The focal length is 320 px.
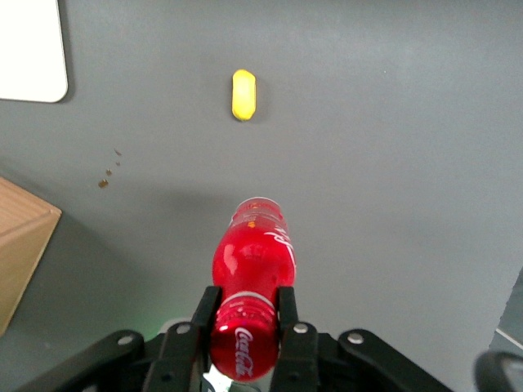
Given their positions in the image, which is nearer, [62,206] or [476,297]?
[62,206]

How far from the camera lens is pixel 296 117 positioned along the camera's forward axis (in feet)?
1.910

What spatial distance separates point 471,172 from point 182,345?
0.676m

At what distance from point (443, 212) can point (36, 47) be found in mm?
823

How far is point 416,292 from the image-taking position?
2.271ft

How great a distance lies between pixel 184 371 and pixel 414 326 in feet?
2.532

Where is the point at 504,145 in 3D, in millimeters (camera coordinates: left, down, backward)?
(-456, -97, -596)

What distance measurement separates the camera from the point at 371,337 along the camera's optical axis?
100mm

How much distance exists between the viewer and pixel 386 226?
64.5 centimetres

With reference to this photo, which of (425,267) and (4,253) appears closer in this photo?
(4,253)

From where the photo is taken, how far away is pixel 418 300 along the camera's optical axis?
698mm

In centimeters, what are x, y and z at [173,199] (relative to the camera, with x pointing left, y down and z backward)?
(18.4, 0.7, -63.1)

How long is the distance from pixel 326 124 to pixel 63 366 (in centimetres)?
55.5

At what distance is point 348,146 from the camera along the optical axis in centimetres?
59.7

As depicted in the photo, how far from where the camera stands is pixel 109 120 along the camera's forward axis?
585 mm

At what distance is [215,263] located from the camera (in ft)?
0.566

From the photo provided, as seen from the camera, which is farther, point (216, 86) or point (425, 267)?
point (425, 267)
